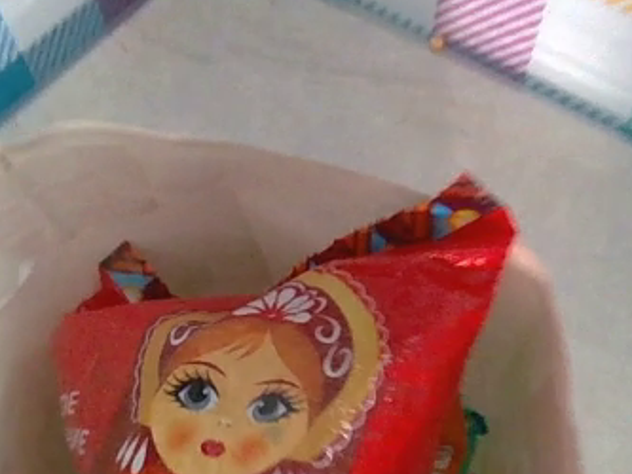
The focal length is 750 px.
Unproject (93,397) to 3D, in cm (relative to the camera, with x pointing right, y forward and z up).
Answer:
(-6.4, 21.3, -4.6)

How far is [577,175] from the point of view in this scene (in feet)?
1.761

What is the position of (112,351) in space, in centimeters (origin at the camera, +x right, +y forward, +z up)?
(-6.0, 21.9, -3.4)

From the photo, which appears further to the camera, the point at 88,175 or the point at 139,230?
the point at 139,230

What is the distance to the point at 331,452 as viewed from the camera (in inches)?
6.85

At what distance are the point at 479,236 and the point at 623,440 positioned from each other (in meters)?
0.290

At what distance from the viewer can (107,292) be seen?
0.285m

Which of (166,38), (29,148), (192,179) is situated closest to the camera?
(29,148)

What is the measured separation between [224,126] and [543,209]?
0.798 feet

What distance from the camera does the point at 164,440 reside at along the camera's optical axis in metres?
0.185

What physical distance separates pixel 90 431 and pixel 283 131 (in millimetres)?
391

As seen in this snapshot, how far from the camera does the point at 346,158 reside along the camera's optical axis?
1.822 ft

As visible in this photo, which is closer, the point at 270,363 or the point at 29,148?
the point at 270,363

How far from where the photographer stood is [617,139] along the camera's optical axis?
0.554 m

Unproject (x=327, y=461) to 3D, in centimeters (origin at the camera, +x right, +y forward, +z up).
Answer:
(0.3, 17.3, -5.3)

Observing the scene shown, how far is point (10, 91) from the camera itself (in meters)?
0.661

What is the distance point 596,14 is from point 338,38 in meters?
0.202

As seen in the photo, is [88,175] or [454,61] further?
[454,61]

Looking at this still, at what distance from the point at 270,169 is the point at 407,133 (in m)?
0.320

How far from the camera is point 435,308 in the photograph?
19.4 centimetres

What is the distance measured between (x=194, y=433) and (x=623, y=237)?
1.331ft

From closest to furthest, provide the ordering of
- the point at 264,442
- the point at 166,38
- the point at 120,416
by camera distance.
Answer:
the point at 264,442, the point at 120,416, the point at 166,38

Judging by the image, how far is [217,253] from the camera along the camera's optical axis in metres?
0.300
